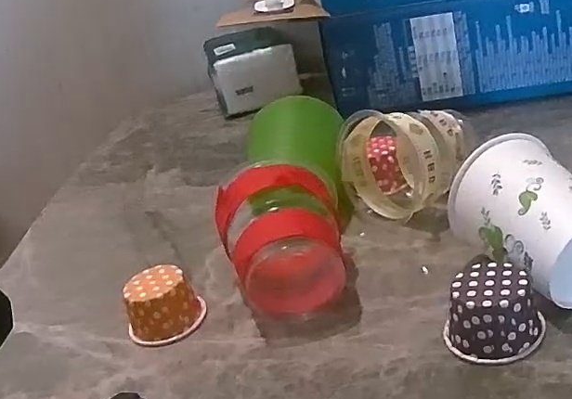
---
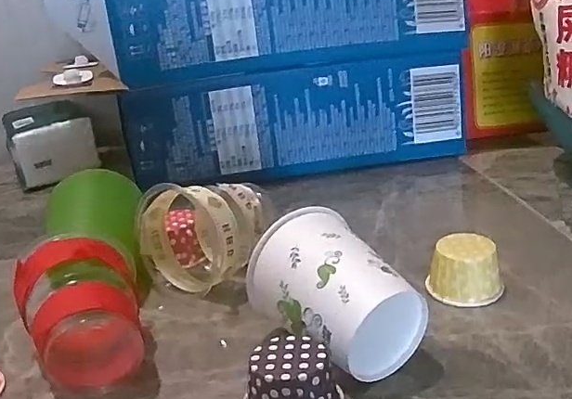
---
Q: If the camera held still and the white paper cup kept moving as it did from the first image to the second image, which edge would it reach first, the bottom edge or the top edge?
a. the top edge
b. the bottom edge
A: b.
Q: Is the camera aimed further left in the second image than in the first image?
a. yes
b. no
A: b.
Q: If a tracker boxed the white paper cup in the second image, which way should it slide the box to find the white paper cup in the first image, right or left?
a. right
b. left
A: a.
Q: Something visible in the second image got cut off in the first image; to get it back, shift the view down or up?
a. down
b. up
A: b.
